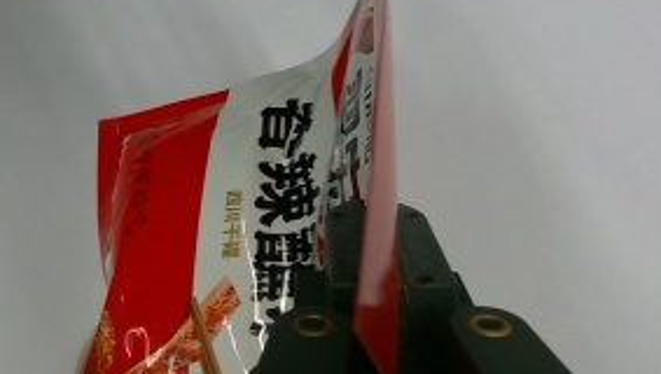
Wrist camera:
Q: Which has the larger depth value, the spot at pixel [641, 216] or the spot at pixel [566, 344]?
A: The spot at pixel [641, 216]
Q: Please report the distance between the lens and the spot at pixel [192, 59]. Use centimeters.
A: 26.0 cm
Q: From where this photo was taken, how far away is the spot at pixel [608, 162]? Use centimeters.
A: 26.2 cm
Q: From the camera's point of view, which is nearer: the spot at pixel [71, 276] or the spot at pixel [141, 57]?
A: The spot at pixel [71, 276]
